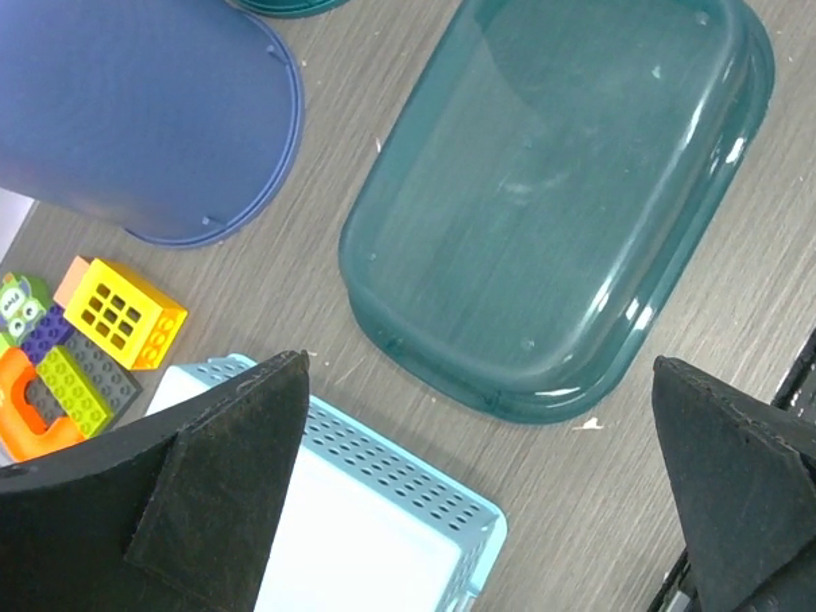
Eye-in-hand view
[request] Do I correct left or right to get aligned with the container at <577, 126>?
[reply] right
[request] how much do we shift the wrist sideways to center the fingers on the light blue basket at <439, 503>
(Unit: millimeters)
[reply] left 33
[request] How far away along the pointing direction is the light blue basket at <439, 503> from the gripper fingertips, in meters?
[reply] 0.071
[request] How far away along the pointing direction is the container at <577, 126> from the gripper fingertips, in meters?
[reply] 0.247
